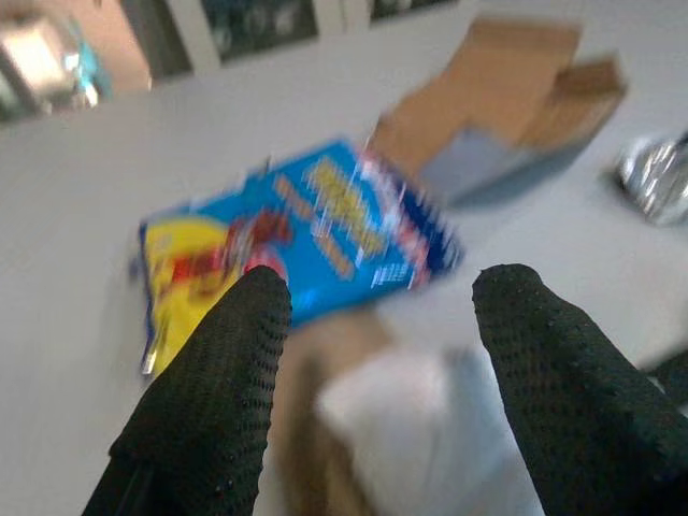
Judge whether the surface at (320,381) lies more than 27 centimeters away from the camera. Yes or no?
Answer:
No
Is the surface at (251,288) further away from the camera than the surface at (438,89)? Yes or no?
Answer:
No
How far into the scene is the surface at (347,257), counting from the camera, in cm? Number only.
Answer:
19
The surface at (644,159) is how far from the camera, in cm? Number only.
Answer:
24
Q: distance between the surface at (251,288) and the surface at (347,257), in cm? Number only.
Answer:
10
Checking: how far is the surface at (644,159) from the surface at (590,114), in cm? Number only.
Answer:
5
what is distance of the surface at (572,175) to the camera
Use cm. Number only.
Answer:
25
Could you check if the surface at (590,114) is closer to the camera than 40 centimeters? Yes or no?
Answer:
Yes
